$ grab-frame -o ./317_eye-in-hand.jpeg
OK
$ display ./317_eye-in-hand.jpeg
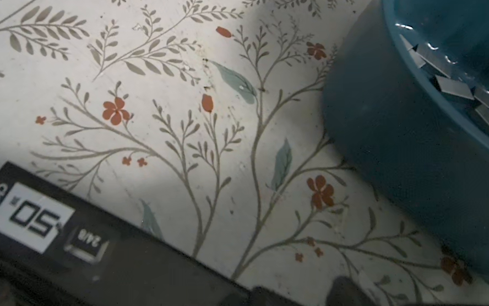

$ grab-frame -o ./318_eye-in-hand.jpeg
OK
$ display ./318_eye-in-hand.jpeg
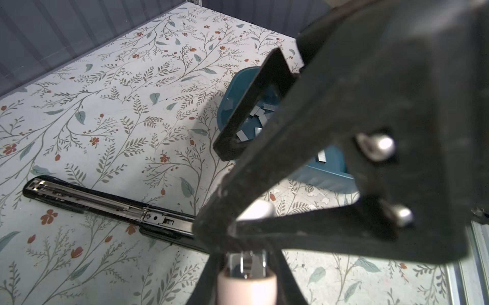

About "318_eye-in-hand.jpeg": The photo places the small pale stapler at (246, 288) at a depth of 6.1 centimetres.
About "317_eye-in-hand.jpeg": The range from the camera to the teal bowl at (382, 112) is 17.4 centimetres.
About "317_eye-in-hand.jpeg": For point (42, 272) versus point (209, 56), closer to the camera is point (42, 272).
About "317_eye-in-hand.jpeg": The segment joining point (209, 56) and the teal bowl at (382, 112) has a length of 8.8 centimetres.
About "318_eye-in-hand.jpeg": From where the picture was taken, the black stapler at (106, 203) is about 19.7 centimetres away.
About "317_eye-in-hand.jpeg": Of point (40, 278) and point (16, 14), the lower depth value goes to point (40, 278).
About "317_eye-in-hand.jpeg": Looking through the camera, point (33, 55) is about 15.3 centimetres away.
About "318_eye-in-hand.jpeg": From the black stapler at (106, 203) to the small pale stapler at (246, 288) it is 21.0 centimetres.
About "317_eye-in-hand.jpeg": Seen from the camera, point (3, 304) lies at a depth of 8.6 centimetres.
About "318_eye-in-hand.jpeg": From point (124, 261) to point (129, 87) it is 28.7 centimetres.
